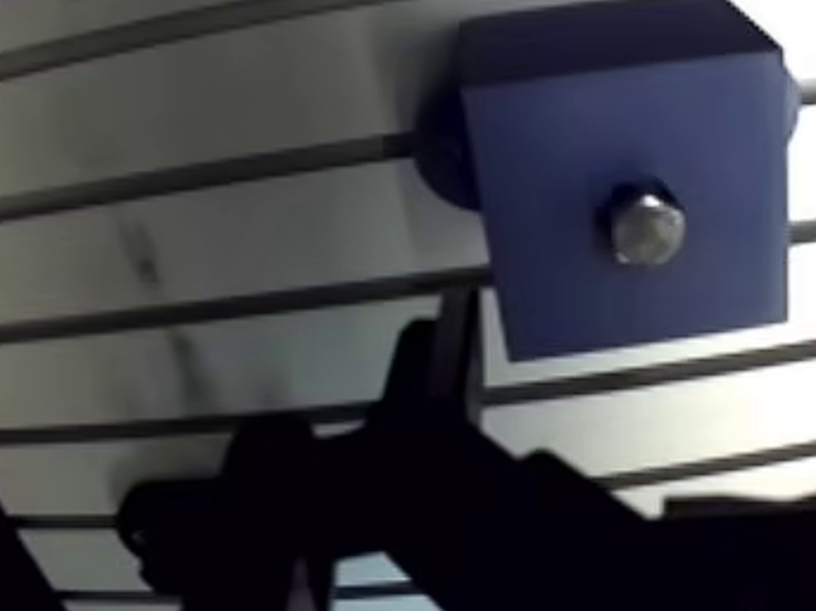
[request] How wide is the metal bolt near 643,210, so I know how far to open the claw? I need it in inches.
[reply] 0.7 inches.
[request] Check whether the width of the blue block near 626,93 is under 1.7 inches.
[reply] No.
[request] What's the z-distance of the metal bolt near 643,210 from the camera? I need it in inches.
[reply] 8.2 inches.
